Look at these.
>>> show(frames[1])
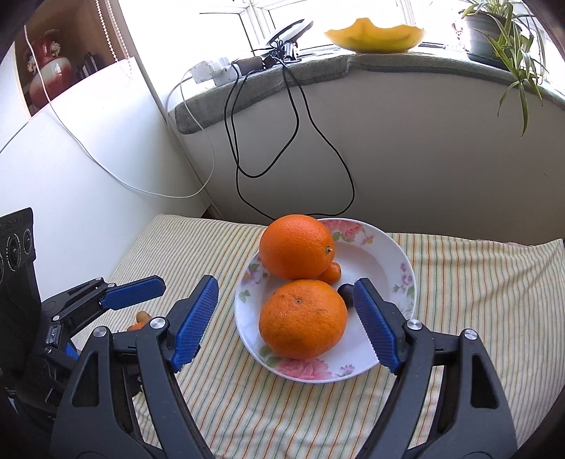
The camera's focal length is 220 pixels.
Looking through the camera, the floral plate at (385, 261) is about 20.1 centimetres away.
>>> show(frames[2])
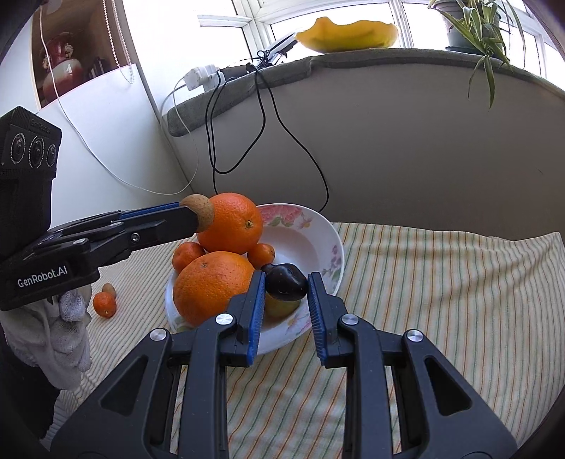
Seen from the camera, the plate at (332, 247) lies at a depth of 18.3 centimetres.
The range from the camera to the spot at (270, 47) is 68.1 centimetres.
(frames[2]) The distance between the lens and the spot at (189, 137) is 49.1 centimetres.
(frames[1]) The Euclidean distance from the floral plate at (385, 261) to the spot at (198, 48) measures 76.1 centimetres.
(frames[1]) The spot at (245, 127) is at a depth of 40.9 centimetres.
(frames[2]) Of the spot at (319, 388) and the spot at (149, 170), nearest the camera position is the spot at (319, 388).
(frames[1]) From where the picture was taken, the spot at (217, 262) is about 29.7 centimetres away.
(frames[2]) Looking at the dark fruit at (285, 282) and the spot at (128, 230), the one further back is the dark fruit at (285, 282).
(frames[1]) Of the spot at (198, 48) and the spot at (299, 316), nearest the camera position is the spot at (299, 316).
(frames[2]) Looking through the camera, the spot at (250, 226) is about 19.1 centimetres away.
